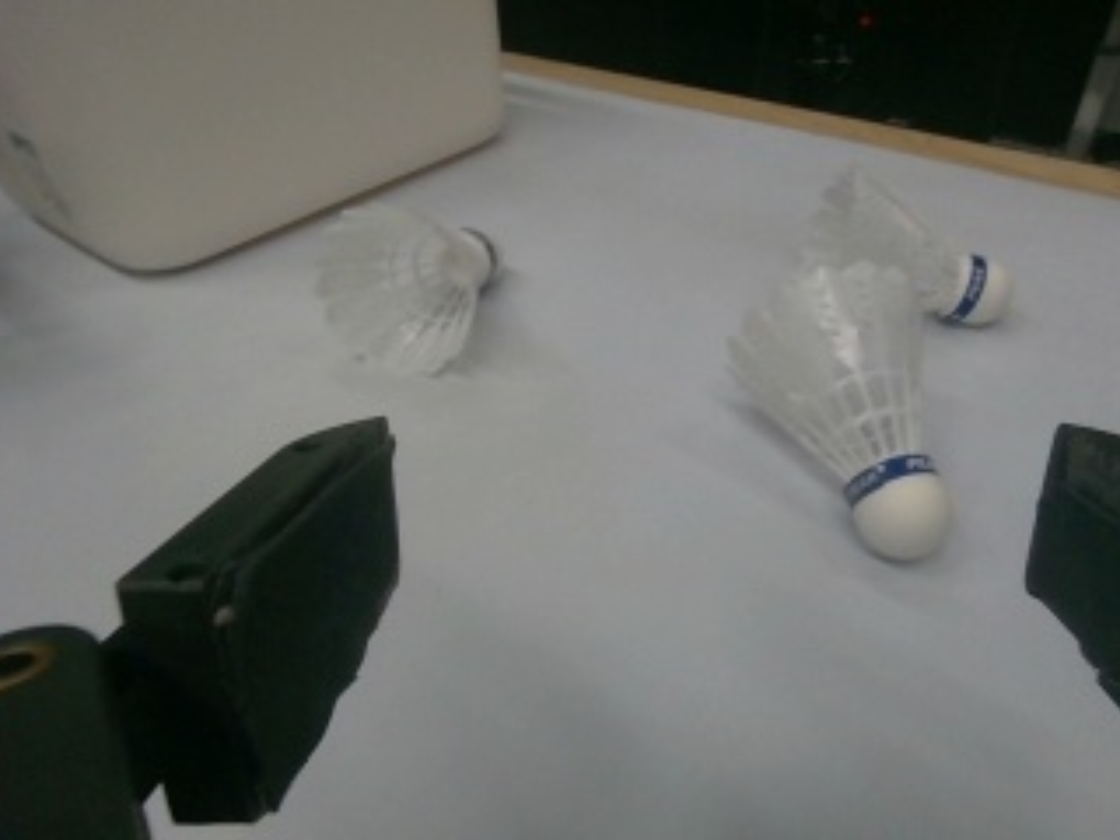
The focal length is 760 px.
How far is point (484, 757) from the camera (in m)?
0.17
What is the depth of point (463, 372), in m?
0.29
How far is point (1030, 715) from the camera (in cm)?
17.9
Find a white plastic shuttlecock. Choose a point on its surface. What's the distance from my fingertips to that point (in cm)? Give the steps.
Where the fingertips would meet: pixel (696, 463), depth: about 11.2 cm
White plastic shuttlecock: pixel (824, 348), depth: about 21.8 cm
Forward = object depth - fingertip depth = 21.8 - 11.2 = 10.6 cm
Right of the fingertips: about 4.5 cm
Down from the fingertips: about -2.7 cm
Distance = sqrt(forward^2 + right^2 + down^2) = sqrt(10.6^2 + 4.5^2 + (-2.7)^2) = 11.8 cm
